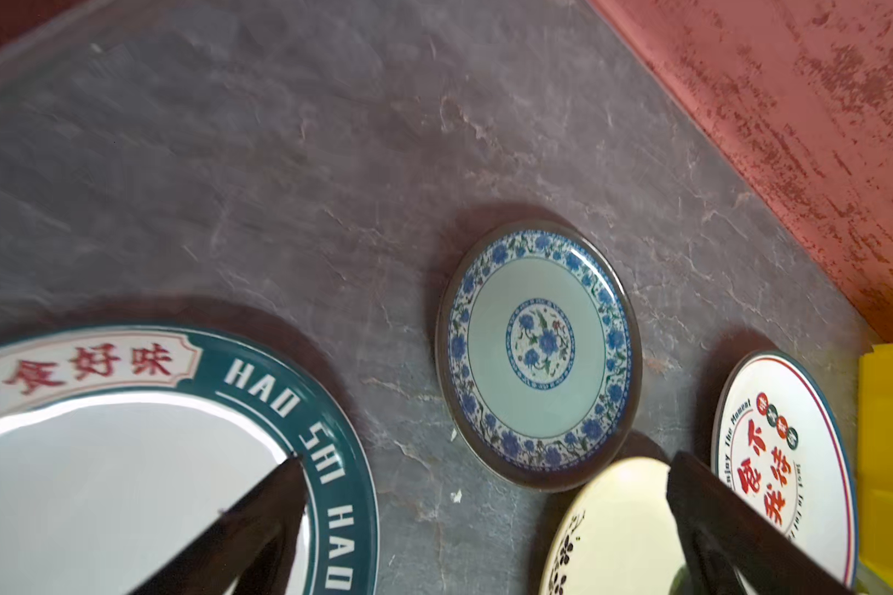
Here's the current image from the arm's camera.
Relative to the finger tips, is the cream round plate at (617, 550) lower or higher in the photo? lower
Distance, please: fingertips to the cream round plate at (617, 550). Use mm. 202
